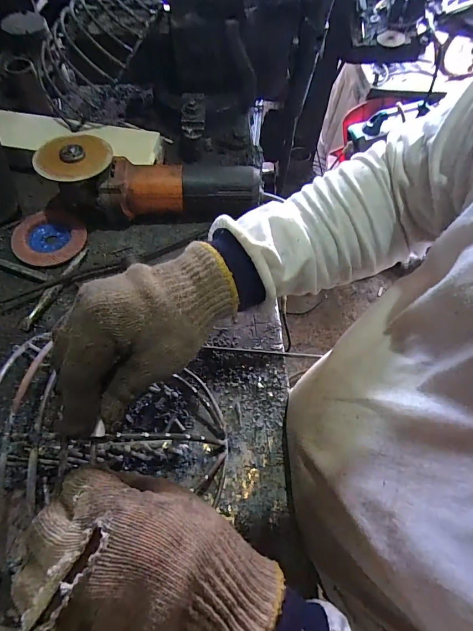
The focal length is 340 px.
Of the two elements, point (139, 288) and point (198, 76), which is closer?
point (139, 288)

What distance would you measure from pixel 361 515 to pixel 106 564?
0.151 metres

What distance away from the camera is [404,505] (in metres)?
0.197

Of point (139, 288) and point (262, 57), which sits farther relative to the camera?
point (262, 57)

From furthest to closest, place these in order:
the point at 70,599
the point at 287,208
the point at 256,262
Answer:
the point at 287,208
the point at 256,262
the point at 70,599

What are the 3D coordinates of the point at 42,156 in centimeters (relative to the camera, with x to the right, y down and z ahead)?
(-23.5, -19.3, 41.7)

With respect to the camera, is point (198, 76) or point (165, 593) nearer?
point (165, 593)

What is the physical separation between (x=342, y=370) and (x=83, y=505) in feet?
0.697

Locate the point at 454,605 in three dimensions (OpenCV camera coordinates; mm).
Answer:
(97, 129, 153)

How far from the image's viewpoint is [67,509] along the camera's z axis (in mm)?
192

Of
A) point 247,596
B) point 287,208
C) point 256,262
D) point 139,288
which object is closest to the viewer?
point 247,596

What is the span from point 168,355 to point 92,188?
304mm

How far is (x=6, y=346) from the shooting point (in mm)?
401

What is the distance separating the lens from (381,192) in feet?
0.919

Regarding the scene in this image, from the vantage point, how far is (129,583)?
0.167 metres

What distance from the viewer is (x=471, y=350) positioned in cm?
18.5

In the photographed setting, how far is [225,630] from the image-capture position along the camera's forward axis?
6.80 inches

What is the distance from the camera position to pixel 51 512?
18.9 cm

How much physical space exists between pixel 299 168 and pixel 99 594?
4.759ft

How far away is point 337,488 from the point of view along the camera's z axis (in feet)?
0.785

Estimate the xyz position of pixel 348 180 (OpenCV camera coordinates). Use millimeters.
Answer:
(93, -113, 288)

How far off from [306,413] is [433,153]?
224mm

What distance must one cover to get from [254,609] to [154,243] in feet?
1.371
